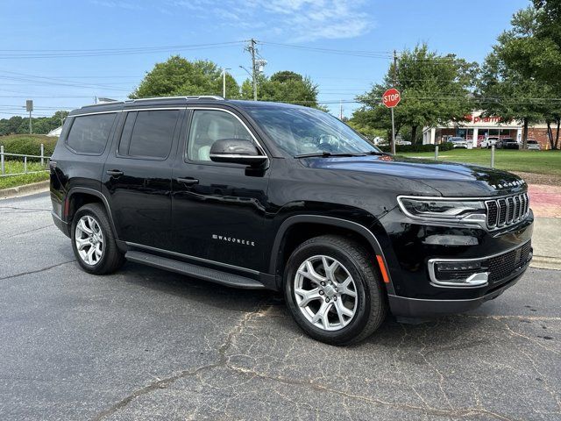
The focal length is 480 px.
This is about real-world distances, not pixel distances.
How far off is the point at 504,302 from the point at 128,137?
424cm

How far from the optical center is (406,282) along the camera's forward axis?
3.28 m

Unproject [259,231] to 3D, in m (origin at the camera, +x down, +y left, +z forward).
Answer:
(0.17, 0.17, 3.91)

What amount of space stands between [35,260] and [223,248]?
3.45m

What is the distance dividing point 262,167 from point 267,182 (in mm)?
143

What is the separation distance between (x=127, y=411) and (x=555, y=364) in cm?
295

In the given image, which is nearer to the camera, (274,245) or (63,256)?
(274,245)

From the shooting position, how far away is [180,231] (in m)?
4.45

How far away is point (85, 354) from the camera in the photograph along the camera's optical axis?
139 inches

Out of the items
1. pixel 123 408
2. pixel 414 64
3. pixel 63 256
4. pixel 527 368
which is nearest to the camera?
pixel 123 408

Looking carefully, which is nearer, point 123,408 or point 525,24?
point 123,408

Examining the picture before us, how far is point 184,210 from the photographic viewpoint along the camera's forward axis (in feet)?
14.3

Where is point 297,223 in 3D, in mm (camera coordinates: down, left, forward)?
(99, -133, 3695)

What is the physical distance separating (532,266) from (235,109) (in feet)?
15.0

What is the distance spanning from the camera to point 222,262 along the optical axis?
4215mm

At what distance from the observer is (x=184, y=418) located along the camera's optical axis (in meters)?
2.74

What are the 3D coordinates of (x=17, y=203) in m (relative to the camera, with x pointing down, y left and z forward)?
(-0.16, 6.55, 11.87)

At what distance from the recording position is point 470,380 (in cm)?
319

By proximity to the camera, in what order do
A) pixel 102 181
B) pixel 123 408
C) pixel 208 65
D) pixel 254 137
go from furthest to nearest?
pixel 208 65, pixel 102 181, pixel 254 137, pixel 123 408

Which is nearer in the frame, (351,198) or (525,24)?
(351,198)

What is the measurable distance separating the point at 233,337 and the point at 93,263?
248cm

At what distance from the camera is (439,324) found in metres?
4.14

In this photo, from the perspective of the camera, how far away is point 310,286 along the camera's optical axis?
383 centimetres
